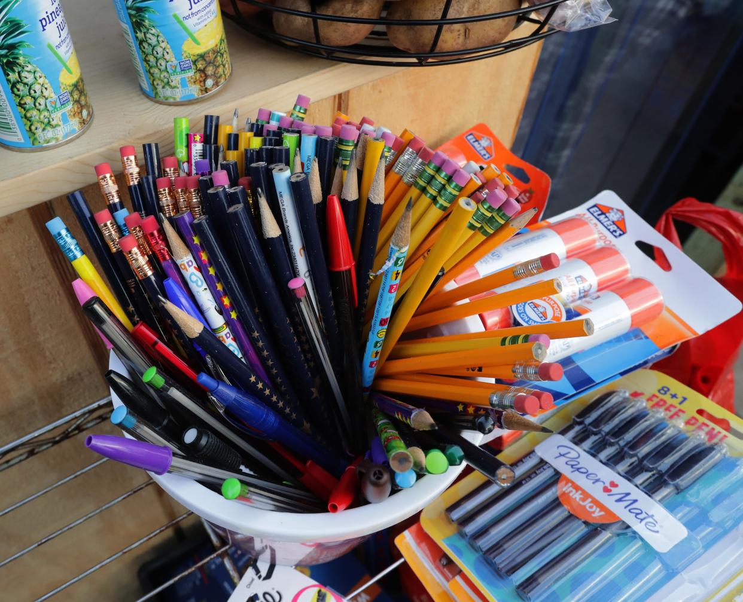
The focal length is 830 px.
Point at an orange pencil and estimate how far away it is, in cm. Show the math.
Location: (466, 358)
Endpoints: (377, 371), (546, 349)
Size in pixels = √((546 - 377)² + (371 - 349)²) = 170 px
Actual size ≈ 10.1 cm
Depth = focal length × actual size / size in pixels = 830 × 10.1 / 170 = 49.3 cm
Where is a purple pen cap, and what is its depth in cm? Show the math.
Location: (131, 452)
Endpoints: (85, 440), (170, 463)
Size in pixels = √((170 - 85)² + (463 - 440)²) = 88 px
Actual size ≈ 4.4 cm
Depth = focal length × actual size / size in pixels = 830 × 4.4 / 88 = 41.5 cm
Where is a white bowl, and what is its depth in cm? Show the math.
Location: (295, 525)
Endpoints: (150, 475), (429, 501)
Size in pixels = √((429 - 150)² + (501 - 475)²) = 280 px
Actual size ≈ 15.7 cm
Depth = focal length × actual size / size in pixels = 830 × 15.7 / 280 = 46.5 cm
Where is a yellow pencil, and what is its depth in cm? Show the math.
Location: (426, 275)
Endpoints: (377, 369), (468, 199)
Size in pixels = √((468 - 377)² + (369 - 199)²) = 193 px
Actual size ≈ 11.6 cm
Depth = focal length × actual size / size in pixels = 830 × 11.6 / 193 = 49.9 cm
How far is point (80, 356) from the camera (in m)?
0.649
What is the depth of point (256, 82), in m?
0.579
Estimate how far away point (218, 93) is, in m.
0.562
